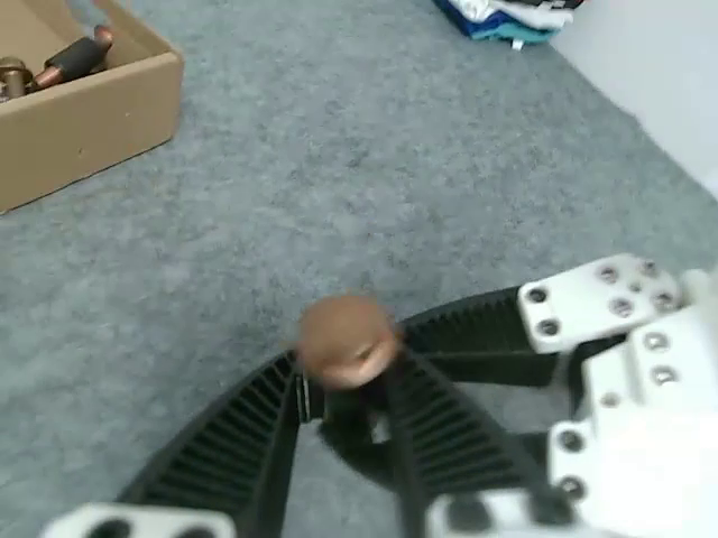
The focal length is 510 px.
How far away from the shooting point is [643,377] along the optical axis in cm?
11.6

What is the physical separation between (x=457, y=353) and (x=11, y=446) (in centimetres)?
20.2

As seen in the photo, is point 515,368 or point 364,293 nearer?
point 515,368

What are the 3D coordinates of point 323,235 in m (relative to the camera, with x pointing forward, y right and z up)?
(0.353, -0.023, 0.023)

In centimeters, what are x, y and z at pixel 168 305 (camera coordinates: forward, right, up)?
(28.5, -10.6, -2.1)

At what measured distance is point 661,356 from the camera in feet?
0.387

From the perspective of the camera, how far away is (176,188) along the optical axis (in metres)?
0.333

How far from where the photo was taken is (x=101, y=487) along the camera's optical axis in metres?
0.226

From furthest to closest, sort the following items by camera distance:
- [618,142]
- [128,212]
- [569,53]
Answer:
[569,53] → [618,142] → [128,212]

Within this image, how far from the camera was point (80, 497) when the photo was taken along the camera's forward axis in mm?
222

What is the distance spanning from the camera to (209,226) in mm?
324

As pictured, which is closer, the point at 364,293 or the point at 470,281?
the point at 364,293

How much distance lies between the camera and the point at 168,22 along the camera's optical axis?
42.8 centimetres

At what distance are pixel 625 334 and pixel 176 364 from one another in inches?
8.54

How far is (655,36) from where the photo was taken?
58.4cm

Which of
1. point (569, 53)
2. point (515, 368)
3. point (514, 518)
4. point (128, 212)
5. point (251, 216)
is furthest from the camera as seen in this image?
point (569, 53)

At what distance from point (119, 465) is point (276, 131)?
0.858ft

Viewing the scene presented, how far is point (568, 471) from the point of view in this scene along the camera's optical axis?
11.2 cm

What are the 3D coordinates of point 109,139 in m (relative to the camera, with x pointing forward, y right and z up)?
(0.309, -0.150, 0.079)

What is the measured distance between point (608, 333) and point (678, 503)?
0.042 metres

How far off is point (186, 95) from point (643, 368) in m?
0.366

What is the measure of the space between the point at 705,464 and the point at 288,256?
0.858 ft
